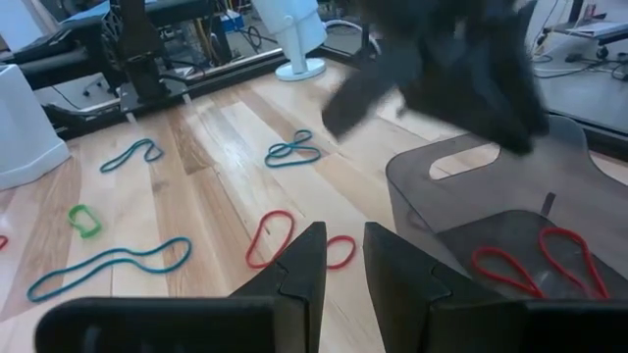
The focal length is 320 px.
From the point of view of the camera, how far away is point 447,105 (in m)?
0.181

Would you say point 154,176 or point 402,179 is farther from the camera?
point 154,176

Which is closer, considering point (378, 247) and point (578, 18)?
point (378, 247)

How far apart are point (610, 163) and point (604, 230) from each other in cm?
12.2

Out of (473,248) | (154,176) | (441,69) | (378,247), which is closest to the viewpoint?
(378,247)

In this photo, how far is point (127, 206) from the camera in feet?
1.203

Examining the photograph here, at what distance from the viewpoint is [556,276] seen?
0.697ft

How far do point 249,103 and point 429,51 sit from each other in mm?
446

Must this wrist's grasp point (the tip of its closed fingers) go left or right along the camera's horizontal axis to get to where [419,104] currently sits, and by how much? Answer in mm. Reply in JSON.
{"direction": "right", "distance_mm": 51}

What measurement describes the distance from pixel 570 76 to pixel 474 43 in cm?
292.3

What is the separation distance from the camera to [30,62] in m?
0.926

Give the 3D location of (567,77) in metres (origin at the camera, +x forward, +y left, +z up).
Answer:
(2.352, -1.881, 0.746)

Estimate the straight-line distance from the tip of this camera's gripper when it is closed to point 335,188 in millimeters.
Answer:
221

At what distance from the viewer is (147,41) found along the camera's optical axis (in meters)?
0.553

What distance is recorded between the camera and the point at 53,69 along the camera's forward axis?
2.962 feet

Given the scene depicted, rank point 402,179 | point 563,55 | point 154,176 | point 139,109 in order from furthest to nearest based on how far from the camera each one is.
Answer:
point 563,55 > point 139,109 > point 154,176 > point 402,179

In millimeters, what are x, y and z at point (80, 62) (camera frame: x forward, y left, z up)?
(926, 686, 340)

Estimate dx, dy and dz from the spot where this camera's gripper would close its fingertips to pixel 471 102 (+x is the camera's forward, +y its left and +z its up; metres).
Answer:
(0.064, -0.075, 0.060)

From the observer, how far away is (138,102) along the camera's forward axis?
59.9cm

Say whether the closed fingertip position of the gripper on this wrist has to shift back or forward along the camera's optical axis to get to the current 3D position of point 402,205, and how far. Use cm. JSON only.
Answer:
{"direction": "forward", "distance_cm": 11.5}

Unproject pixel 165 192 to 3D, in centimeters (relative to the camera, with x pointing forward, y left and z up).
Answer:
(37.8, 17.8, -1.7)

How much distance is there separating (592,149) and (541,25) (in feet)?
11.375

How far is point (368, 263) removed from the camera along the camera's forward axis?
0.320ft

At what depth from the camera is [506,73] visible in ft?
0.609

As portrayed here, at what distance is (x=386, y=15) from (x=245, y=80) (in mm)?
546

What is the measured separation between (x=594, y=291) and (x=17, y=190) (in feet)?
2.110

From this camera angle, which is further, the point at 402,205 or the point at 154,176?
the point at 154,176
